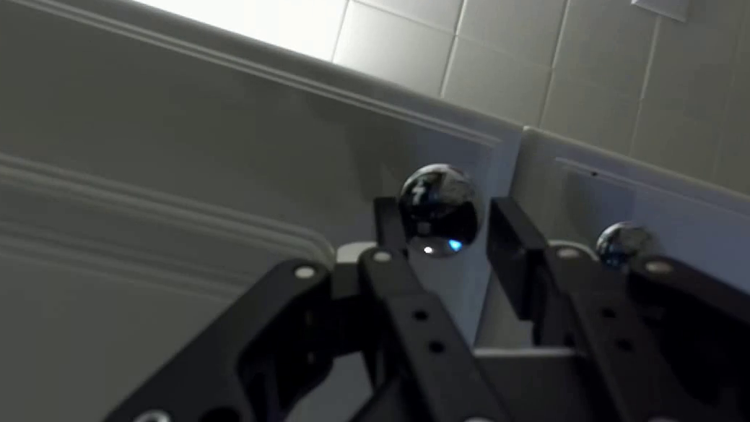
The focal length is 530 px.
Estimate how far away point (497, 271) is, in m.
0.162
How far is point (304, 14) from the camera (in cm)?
48.2
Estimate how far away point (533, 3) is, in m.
0.531
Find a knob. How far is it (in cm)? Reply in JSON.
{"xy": [439, 200], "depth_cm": 17.7}
